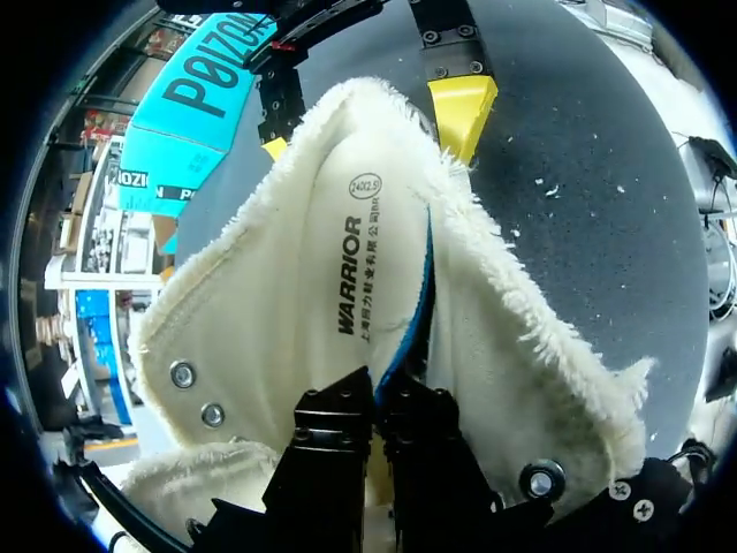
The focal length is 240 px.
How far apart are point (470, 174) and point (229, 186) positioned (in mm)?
236

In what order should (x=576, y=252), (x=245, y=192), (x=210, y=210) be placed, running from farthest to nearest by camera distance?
(x=210, y=210) > (x=245, y=192) > (x=576, y=252)

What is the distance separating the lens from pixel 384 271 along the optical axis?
95 millimetres

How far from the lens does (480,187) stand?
0.095m

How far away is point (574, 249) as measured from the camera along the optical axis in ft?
0.246

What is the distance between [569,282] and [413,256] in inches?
2.64

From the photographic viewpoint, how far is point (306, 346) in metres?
0.099

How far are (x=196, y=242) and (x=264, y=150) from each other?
0.170m

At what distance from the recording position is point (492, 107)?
8.9 cm

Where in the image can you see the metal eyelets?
(182, 375)

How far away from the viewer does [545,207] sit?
81 millimetres

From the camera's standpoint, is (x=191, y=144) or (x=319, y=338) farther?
(x=191, y=144)

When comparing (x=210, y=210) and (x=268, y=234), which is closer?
(x=268, y=234)

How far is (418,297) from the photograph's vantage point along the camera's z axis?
0.295ft

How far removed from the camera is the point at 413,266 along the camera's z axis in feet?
0.296

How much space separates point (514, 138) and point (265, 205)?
0.113m

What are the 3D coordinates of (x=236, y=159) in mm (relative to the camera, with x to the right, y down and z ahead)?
(-153, -136, 212)

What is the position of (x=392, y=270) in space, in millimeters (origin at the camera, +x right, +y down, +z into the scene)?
(6, -5, 93)
